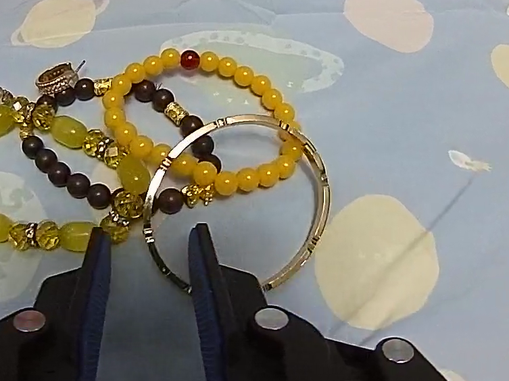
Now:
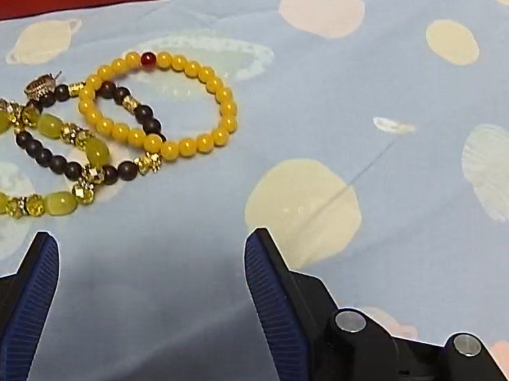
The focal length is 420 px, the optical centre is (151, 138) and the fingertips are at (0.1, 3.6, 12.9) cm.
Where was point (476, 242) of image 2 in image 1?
out of view
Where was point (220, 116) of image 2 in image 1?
[282, 141]
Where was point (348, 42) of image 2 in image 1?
[419, 59]
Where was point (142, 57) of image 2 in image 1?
[182, 57]
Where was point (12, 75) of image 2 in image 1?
[18, 61]
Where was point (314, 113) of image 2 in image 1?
[389, 140]
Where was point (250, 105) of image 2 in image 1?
[317, 125]
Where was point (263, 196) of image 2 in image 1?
[335, 238]
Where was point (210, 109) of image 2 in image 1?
[270, 130]
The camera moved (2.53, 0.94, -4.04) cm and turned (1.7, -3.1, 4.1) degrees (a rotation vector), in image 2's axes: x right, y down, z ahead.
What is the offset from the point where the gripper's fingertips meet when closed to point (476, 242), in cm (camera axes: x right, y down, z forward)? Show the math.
Same point in image 1: out of view, so can't triangulate
Depth by eye ≈ 13.1 cm
Right of the camera ≈ 13.4 cm
Down from the camera ≈ 4.3 cm
From the fingertips = (right, down, depth) − fingertips = (13.4, 4.3, 13.1) − (0.1, 3.6, 12.9) = (13.3, 0.7, 0.2) cm
Is that point where the fingertips would close? no
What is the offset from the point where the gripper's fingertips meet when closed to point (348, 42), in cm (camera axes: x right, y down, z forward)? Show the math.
Same point in image 1: (419, 59)
Lens distortion: too large to triangulate
Depth by eye ≈ 19.1 cm
Right of the camera ≈ 9.9 cm
Down from the camera ≈ -4.8 cm
From the fingertips = (right, down, depth) − fingertips = (9.9, -4.8, 19.1) − (0.1, 3.6, 12.9) = (9.8, -8.4, 6.2) cm
Is that point where the fingertips would close? no
